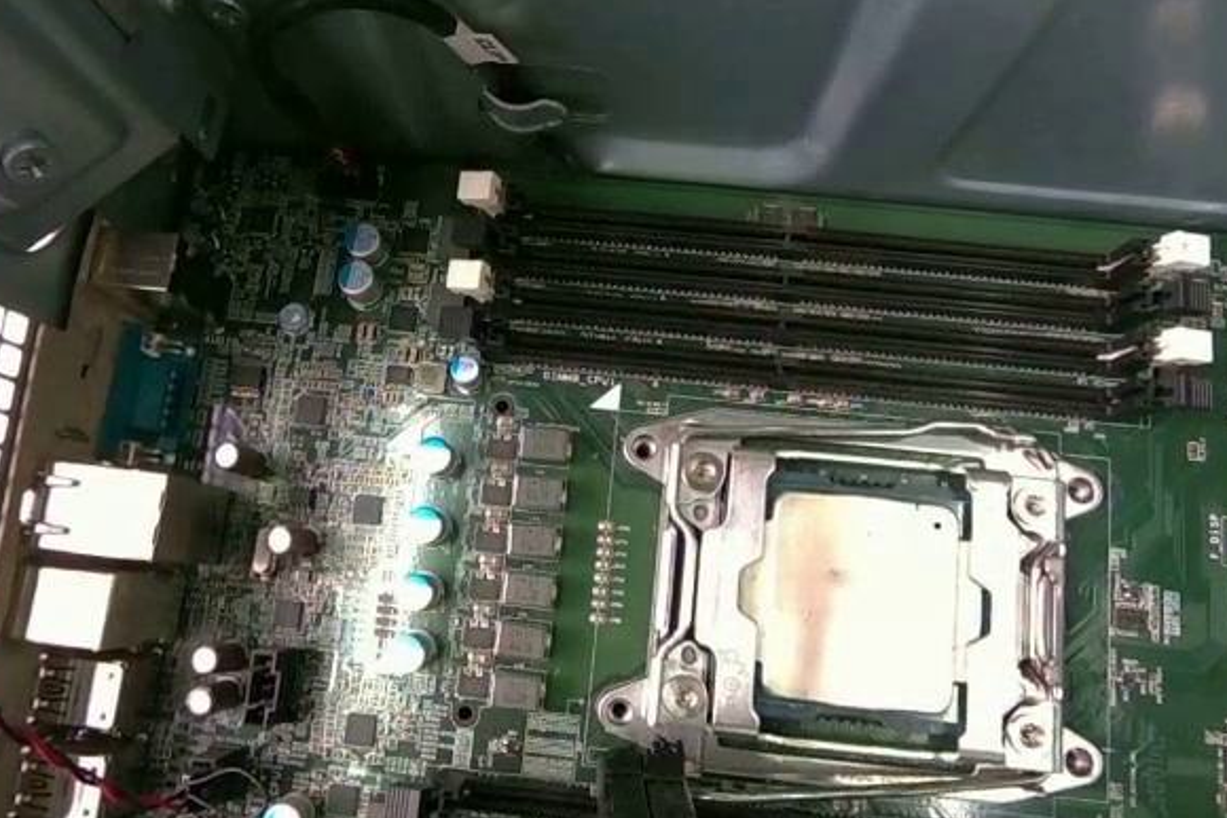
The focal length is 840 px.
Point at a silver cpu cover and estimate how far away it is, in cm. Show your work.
Pixel: (859, 614)
Opposite edges: (653, 596), (1063, 617)
Size in pixels = sqrt((1063 - 653)^2 + (617 - 596)^2) = 411 px
True size: about 8.4 cm
Depth = focal length * true size / size in pixels = 840 * 8.4 / 411 = 17.2 cm
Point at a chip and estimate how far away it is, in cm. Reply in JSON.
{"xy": [360, 726], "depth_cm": 17.6}
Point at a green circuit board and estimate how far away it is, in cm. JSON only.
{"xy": [337, 398], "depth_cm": 18.9}
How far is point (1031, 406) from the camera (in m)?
0.181
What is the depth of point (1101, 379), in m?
0.181
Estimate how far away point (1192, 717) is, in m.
0.171
